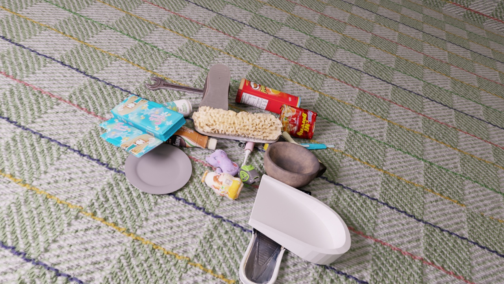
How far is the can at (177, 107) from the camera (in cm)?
113.0
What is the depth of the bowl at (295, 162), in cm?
105.0
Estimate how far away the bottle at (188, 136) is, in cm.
105.9
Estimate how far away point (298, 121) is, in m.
1.19
